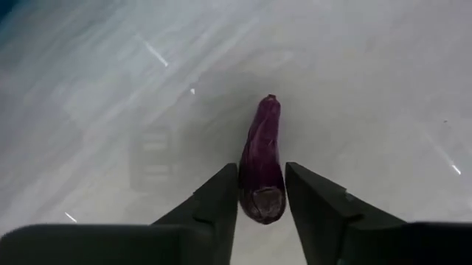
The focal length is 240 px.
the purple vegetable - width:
16 mm
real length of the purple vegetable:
46 mm
